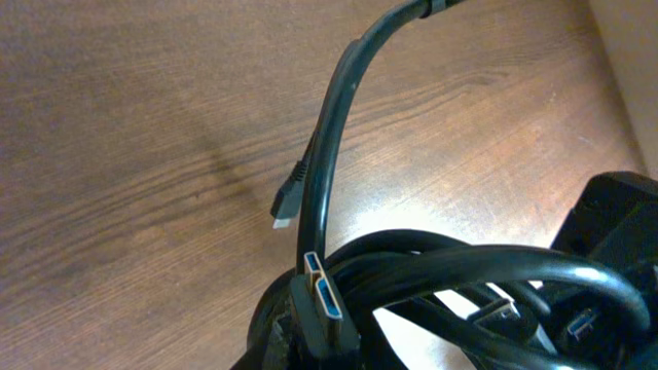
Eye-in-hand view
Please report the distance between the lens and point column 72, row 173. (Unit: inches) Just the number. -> 7.8
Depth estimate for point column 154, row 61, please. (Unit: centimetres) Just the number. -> 23.0
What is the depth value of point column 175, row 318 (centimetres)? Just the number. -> 21.5
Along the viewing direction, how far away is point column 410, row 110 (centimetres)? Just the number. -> 35.1
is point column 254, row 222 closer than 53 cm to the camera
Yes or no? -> Yes
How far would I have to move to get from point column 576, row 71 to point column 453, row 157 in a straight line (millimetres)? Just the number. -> 386
